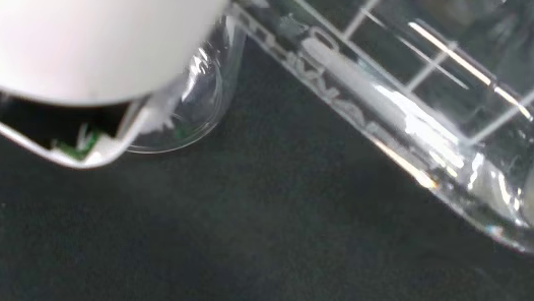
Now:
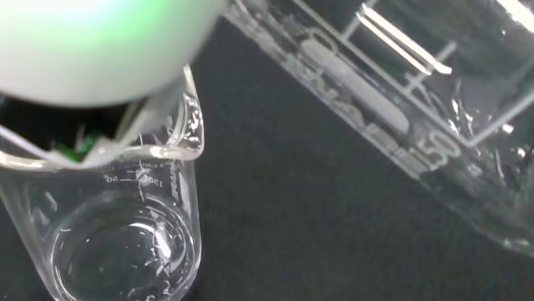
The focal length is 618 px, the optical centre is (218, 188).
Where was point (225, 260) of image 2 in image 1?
[257, 98]
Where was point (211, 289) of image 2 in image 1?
[237, 127]
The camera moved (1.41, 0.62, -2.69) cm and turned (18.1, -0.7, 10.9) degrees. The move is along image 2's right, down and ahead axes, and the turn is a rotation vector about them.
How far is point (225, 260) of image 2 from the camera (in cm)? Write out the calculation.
Match in image 1: (257, 98)
Lens distortion: small
Corrected for the turn = (257, 98) rotated by (-18.1, 0.7, -10.9) degrees = (266, 287)
Parallax in x = 266 - 225 = 41 px
Pixels from centre = 266 - 218 = 48 px
Depth = (focal length · move right - pixels from centre · move ahead) / parallax = (618 · 1.41 - 48 · (-2.69)) / 41 = (871.38 - (-129.12)) / 41 = 1000.5 / 41 = 24.4 cm
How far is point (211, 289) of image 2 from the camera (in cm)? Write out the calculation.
Match in image 1: (237, 127)
Lens distortion: small
Corrected for the turn = (237, 127) rotated by (-18.1, 0.7, -10.9) degrees = (252, 320)
Parallax in x = 252 - 211 = 41 px
Pixels from centre = 252 - 218 = 34 px
Depth = (focal length · move right - pixels from centre · move ahead) / parallax = (618 · 1.41 - 34 · (-2.69)) / 41 = (871.38 - (-91.46)) / 41 = 962.84 / 41 = 23.5 cm
